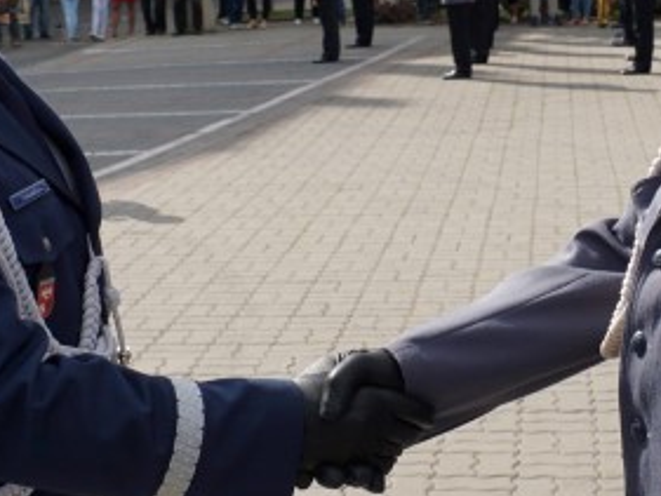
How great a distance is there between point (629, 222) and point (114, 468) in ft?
3.25

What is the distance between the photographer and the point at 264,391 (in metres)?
2.53

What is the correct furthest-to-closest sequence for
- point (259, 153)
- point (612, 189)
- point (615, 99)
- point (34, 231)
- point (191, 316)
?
point (615, 99)
point (259, 153)
point (612, 189)
point (191, 316)
point (34, 231)

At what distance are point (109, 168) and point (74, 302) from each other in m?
10.8

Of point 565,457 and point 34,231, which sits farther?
point 565,457

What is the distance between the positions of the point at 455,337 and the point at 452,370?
6 centimetres

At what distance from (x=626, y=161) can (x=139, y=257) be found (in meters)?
4.73

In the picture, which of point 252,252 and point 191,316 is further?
point 252,252

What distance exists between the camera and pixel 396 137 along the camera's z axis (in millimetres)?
14972

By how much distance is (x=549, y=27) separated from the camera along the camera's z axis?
91.6 ft

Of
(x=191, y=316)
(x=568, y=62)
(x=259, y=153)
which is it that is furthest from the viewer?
(x=568, y=62)

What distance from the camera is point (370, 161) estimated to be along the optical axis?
1358cm

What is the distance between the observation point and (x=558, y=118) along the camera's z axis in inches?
627

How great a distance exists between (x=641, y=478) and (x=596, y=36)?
2401 cm

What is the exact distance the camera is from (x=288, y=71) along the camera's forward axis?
2094 centimetres

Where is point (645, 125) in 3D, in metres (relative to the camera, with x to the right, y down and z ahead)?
(2.90, -1.12, 15.15)

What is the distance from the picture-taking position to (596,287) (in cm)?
277

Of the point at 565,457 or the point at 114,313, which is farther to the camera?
the point at 565,457

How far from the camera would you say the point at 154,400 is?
2424mm

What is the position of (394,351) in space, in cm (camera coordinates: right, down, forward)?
(11, 17, 276)

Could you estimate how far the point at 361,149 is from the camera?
1426cm

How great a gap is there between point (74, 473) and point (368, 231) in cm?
824

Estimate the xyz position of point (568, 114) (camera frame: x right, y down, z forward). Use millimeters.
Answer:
(2339, -1320, 16268)
